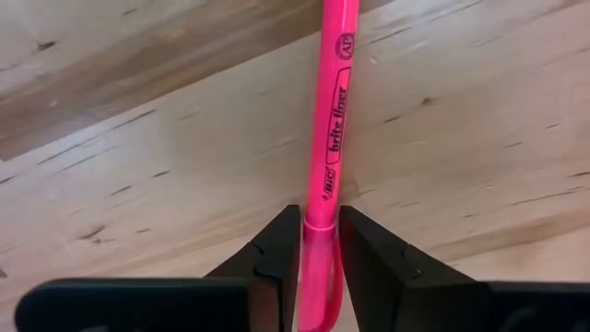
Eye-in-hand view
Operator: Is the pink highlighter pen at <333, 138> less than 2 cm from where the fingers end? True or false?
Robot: False.
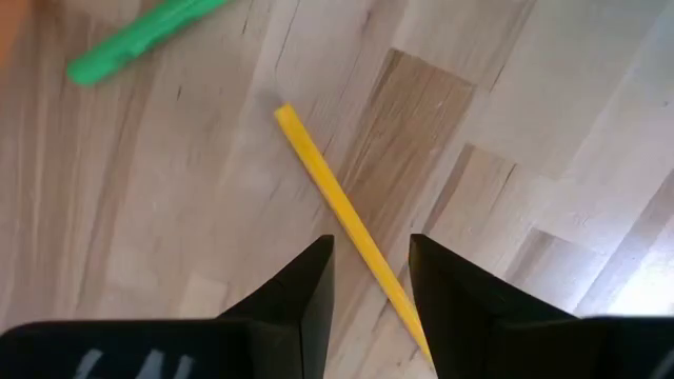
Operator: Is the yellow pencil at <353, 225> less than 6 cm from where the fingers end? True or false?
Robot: True.
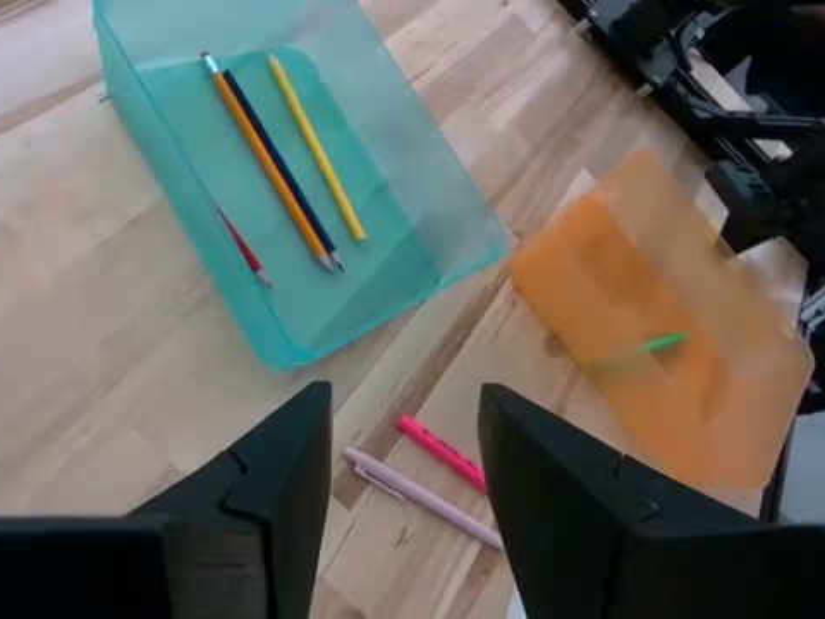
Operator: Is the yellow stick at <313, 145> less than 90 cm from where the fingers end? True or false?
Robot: True.
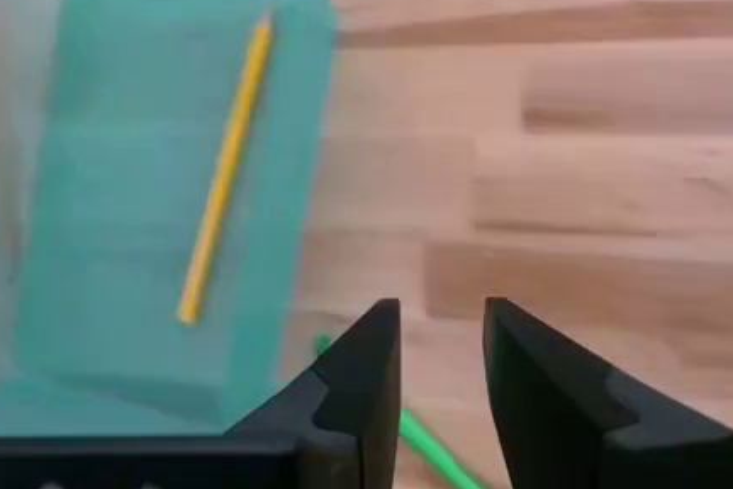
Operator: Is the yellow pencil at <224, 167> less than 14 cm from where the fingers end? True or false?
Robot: False.
